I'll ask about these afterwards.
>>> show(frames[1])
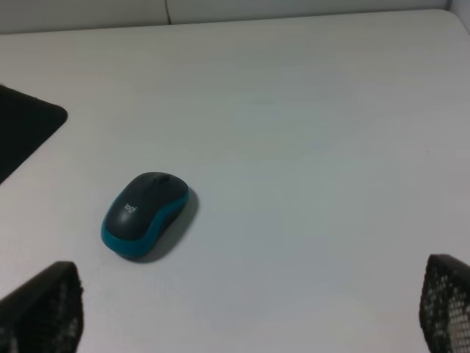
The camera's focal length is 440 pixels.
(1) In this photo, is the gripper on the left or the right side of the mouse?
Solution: Right.
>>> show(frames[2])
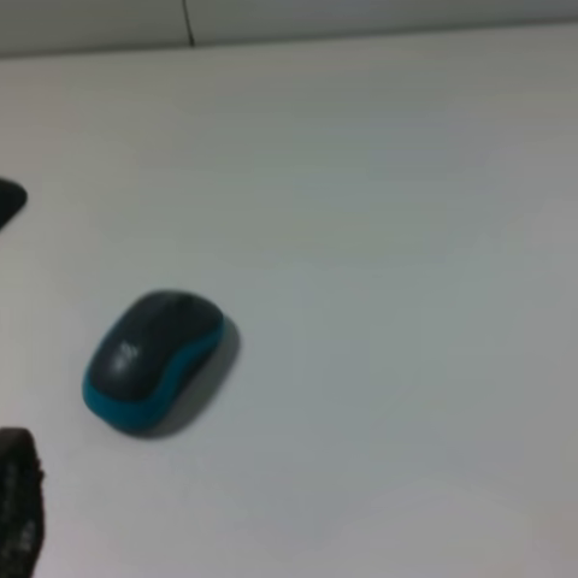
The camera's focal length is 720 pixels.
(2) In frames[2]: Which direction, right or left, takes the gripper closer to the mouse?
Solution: Left.
